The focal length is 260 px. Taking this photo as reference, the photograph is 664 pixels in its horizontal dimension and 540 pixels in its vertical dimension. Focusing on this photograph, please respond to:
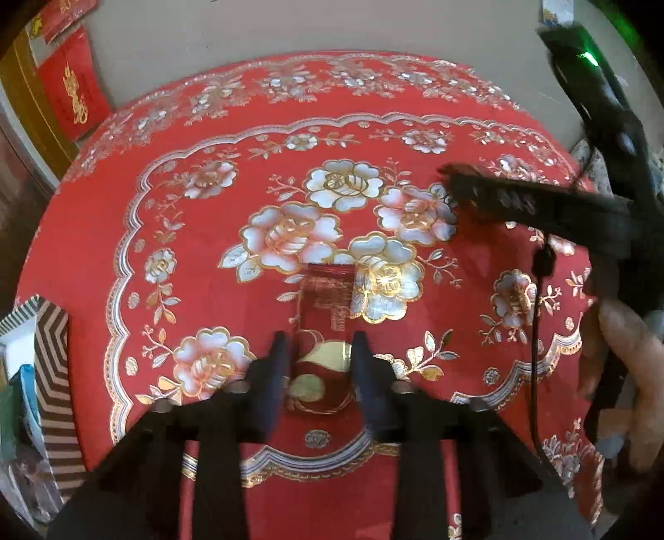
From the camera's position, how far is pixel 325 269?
14.3 centimetres

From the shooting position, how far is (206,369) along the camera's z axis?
0.396ft

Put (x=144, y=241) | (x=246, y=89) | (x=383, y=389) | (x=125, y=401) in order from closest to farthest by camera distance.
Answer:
(x=383, y=389) < (x=125, y=401) < (x=144, y=241) < (x=246, y=89)

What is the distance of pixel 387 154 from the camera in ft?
0.647

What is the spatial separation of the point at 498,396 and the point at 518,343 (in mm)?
38

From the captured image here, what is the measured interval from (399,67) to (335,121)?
0.262 metres

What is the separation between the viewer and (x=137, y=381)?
11.5 cm

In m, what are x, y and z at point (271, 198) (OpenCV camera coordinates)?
(-0.034, -0.052, 0.173)

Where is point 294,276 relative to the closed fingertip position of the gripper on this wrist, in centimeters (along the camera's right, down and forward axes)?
(-1.4, -3.3, 1.5)

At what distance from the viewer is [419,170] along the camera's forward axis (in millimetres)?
188

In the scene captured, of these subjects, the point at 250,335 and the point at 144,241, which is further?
the point at 144,241

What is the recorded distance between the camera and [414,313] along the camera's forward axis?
5.28 inches

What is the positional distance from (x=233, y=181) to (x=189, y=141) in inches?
3.97

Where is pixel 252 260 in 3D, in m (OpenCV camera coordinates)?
(-0.040, -0.007, 0.151)

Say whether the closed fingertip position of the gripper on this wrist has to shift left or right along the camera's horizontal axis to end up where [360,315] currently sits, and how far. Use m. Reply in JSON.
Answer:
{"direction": "right", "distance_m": 0.022}

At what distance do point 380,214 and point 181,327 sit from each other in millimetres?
144

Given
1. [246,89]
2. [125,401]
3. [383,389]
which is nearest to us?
[383,389]

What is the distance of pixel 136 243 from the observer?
16.0cm

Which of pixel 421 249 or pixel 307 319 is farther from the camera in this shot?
pixel 421 249

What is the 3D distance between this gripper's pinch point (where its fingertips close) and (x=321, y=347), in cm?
1.3

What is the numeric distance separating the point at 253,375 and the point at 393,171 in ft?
0.575

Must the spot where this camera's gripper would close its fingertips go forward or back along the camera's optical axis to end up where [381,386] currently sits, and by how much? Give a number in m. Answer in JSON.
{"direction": "back", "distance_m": 0.049}

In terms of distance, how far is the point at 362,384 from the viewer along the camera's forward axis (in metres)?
0.086

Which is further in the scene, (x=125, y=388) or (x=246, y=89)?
(x=246, y=89)

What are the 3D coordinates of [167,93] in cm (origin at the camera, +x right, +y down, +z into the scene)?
(-27.0, -31.7, 31.0)

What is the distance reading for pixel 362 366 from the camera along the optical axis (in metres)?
0.094

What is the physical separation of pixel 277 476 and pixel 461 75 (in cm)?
62.9
